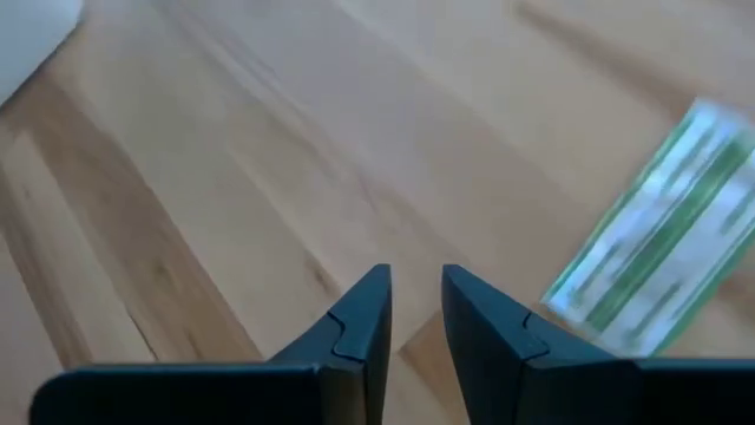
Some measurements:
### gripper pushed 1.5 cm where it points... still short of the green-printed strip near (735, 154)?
yes

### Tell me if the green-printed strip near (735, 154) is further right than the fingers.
yes

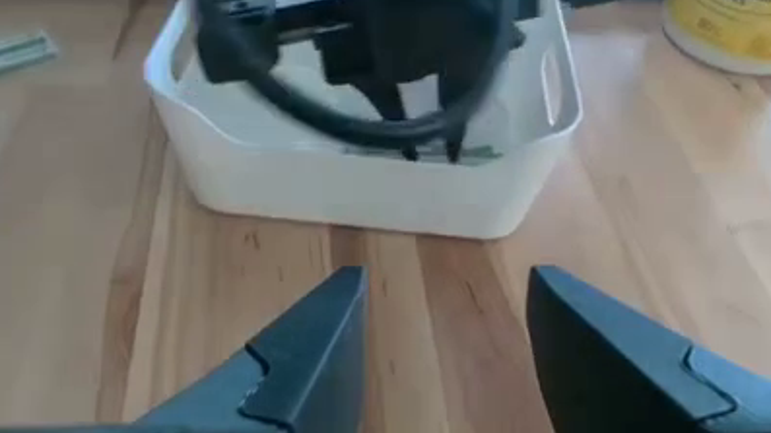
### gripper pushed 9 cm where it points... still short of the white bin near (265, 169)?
yes

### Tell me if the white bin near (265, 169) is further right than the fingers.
no

